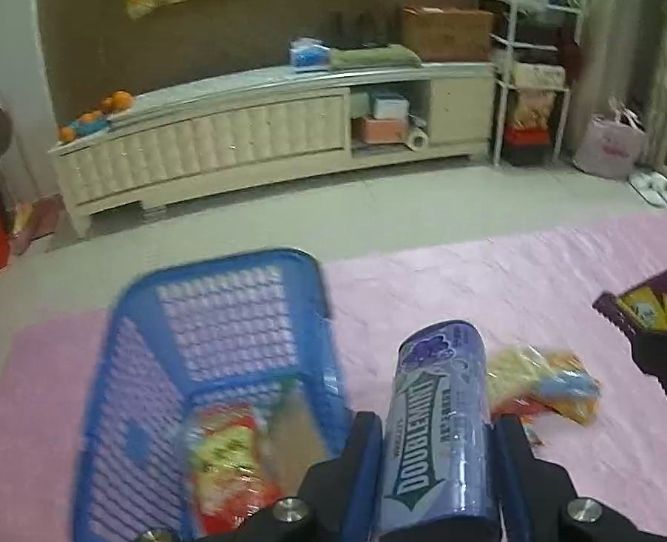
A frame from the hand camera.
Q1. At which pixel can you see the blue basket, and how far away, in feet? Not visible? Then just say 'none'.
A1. <219, 371>, 1.4 feet

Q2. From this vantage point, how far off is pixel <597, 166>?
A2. I'd say 5.2 feet.

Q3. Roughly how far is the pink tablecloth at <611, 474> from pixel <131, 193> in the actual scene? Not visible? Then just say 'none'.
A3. That's roughly 5.3 feet.

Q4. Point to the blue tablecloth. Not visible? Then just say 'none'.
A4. none

